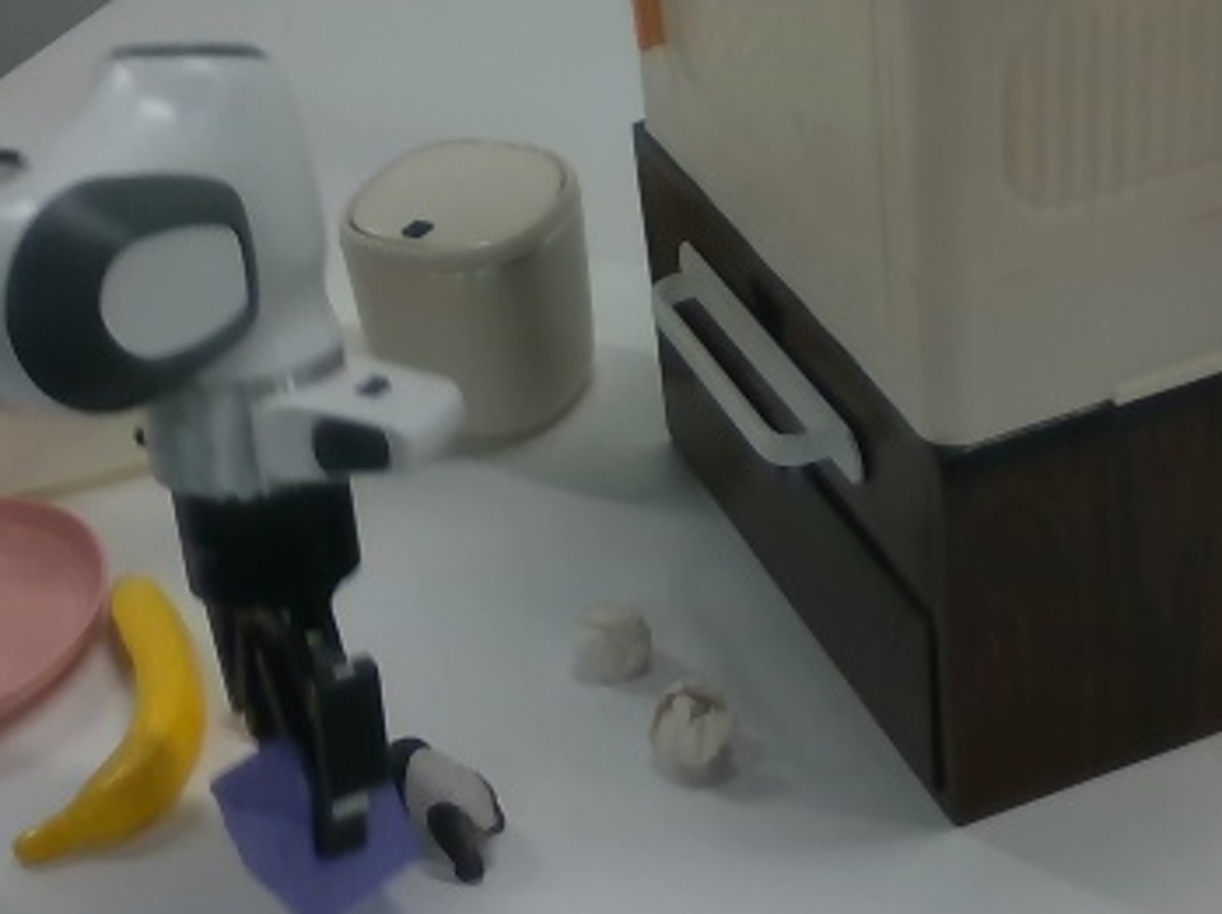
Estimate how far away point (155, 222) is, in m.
0.766
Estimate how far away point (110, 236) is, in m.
0.753
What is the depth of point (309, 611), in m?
0.877
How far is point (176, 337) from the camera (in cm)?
77.7
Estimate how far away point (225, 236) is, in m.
0.795
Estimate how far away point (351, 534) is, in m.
0.896
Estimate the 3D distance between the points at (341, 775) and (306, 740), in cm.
2.5
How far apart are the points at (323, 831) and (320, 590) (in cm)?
10.9
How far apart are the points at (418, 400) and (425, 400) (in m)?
0.004
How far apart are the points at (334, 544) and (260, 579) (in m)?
0.034
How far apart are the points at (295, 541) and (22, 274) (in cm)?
18.1
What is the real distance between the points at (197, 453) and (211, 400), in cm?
2.4
